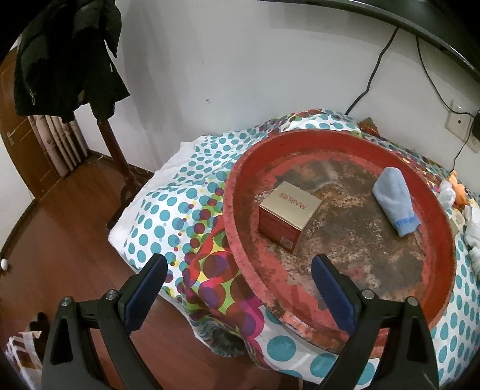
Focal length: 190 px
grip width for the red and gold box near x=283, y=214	0.044 m
